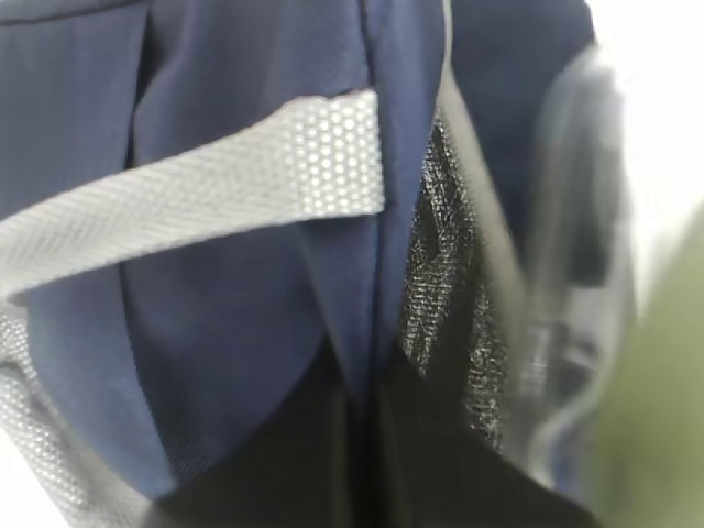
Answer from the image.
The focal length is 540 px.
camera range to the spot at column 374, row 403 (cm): 9.2
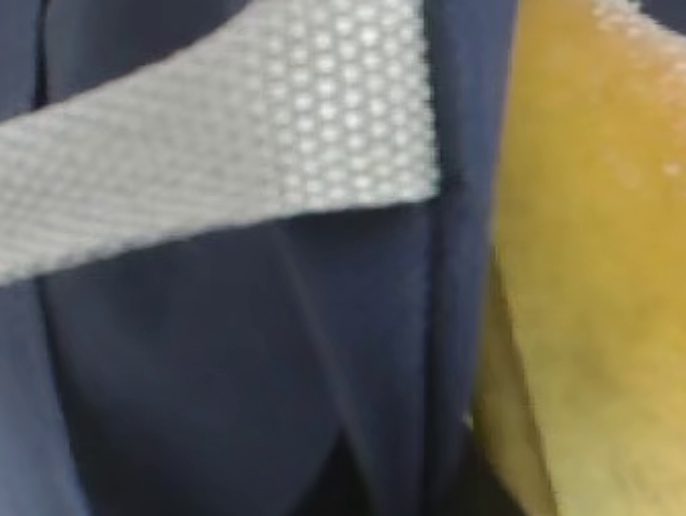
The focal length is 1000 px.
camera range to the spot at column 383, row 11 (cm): 8.9
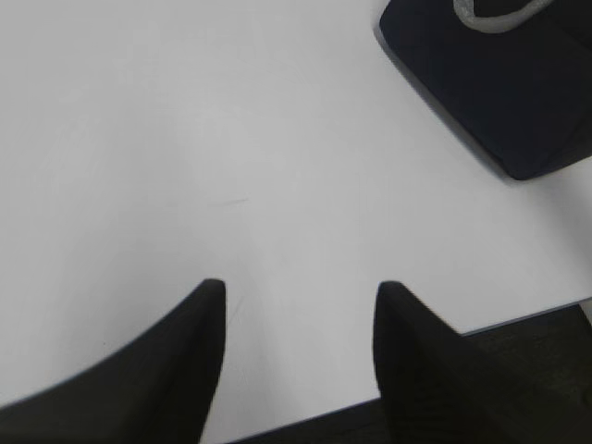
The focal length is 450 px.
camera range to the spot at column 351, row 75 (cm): 49.4
